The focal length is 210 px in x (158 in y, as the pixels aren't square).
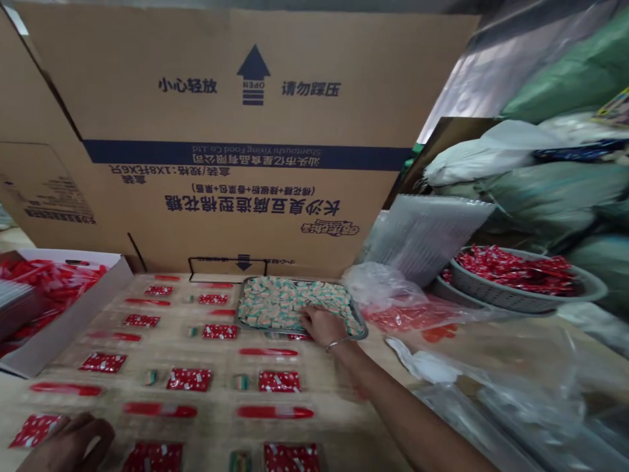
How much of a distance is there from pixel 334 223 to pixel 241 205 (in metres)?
0.240

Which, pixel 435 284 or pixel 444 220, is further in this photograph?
pixel 435 284

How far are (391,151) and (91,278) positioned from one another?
0.851 metres

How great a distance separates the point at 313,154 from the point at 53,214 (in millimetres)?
693

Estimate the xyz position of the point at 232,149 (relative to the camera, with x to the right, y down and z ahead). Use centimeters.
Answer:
(-15.8, -22.4, 37.5)

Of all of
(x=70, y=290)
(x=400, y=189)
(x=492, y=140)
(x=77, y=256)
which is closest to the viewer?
(x=70, y=290)

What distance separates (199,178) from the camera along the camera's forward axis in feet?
1.299

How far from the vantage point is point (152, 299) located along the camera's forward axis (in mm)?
466

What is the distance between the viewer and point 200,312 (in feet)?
1.553

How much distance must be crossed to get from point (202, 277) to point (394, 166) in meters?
0.621

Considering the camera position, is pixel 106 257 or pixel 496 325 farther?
pixel 496 325

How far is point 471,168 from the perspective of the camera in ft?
3.980

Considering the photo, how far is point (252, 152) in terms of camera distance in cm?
38.8

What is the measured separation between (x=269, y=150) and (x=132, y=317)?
1.969ft

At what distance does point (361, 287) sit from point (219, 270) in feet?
1.394

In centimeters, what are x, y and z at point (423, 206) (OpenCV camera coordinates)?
(21.0, -8.1, 51.4)

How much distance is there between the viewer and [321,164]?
44.2 centimetres

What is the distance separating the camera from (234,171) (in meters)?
0.405

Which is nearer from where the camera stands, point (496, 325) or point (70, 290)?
point (70, 290)

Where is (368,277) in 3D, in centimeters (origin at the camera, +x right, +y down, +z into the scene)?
(13.0, 14.4, 61.4)

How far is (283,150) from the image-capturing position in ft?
1.329

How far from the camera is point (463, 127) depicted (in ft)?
4.107

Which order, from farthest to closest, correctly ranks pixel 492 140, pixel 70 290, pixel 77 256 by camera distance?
1. pixel 492 140
2. pixel 77 256
3. pixel 70 290
